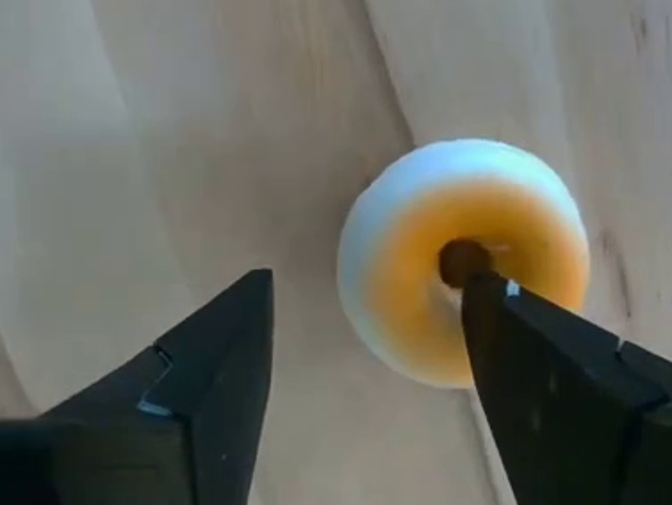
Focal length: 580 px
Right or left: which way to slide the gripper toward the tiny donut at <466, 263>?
right
